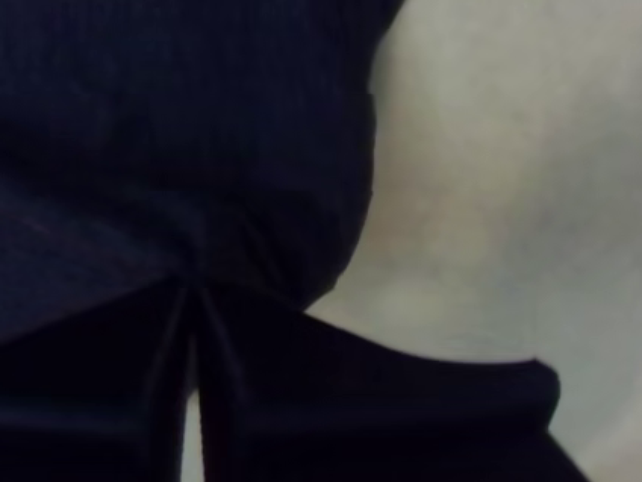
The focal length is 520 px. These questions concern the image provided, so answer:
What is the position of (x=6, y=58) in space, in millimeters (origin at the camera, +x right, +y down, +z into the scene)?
(-90, -52, 124)

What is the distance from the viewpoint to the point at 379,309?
0.539 feet

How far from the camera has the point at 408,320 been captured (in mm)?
166

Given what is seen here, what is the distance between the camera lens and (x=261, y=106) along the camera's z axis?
0.422 feet

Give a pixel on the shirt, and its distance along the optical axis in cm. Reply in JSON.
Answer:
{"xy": [76, 0], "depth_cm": 11.8}

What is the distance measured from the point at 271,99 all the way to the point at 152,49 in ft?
0.113

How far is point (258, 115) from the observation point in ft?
0.424

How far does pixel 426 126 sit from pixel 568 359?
0.343 feet

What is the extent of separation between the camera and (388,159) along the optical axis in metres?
0.145

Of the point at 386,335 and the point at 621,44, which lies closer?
the point at 621,44

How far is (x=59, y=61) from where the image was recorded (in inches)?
4.91

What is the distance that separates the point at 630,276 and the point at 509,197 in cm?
6.2

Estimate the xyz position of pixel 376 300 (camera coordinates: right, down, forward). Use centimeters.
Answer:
(1.8, 1.9, 16.3)

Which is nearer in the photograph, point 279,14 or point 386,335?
point 279,14

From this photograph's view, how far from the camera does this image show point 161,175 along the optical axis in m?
0.137

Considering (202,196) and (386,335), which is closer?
(202,196)

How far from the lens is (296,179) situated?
13.4 cm

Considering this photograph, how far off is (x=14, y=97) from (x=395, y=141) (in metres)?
0.112
